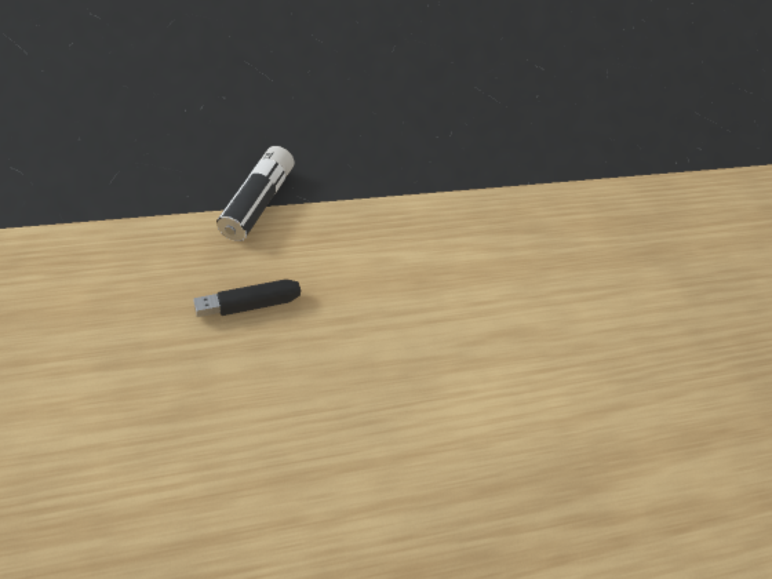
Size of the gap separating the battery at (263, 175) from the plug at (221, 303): 1.4 inches
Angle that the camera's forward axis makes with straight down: 39 degrees
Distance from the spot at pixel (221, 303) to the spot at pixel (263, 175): 3.5 inches
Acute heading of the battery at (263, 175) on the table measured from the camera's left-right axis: 71 degrees
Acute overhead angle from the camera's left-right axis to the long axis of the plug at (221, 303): 20 degrees
